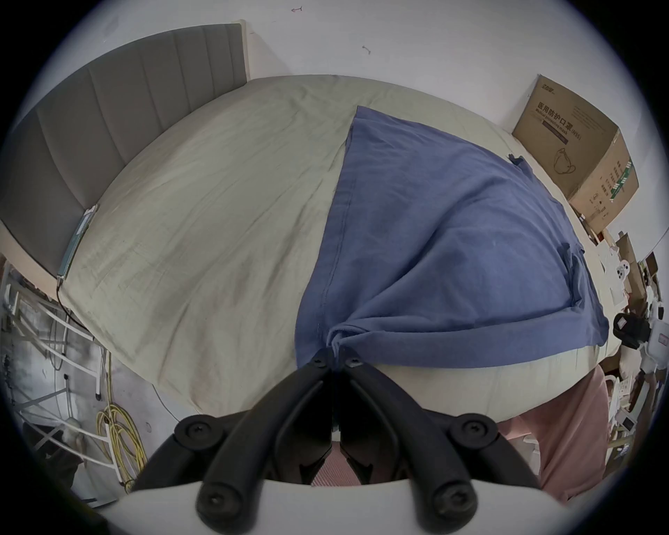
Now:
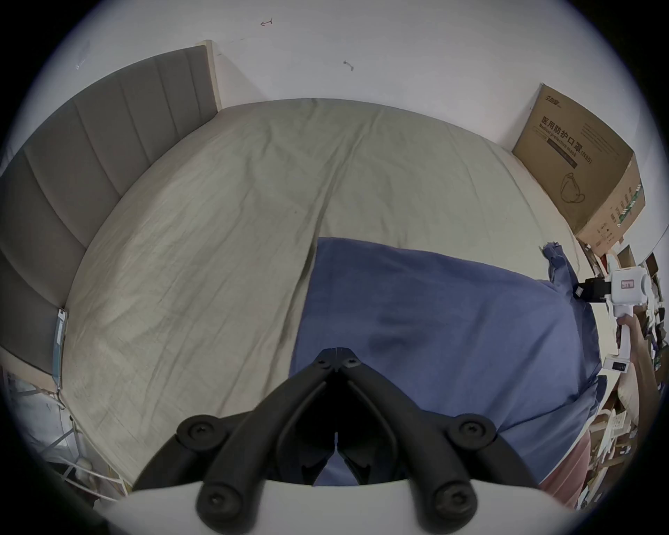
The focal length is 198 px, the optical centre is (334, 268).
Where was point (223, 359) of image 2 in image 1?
[282, 177]
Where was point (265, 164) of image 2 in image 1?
[306, 103]
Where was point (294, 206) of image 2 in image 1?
[333, 120]
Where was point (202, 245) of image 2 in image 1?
[262, 133]
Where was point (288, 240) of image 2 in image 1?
[331, 132]
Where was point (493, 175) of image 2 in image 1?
[487, 137]
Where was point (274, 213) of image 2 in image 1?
[319, 122]
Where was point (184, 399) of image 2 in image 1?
[234, 206]
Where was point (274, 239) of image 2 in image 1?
[321, 131]
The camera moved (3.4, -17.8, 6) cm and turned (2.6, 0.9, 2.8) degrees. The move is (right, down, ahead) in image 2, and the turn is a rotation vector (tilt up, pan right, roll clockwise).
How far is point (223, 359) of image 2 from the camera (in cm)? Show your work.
Same point in image 1: (282, 177)
Lens distortion: too large to triangulate
Depth ~ 15.4 cm
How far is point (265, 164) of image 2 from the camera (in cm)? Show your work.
Same point in image 1: (306, 103)
Lens distortion: too large to triangulate
Depth ~ 31.2 cm
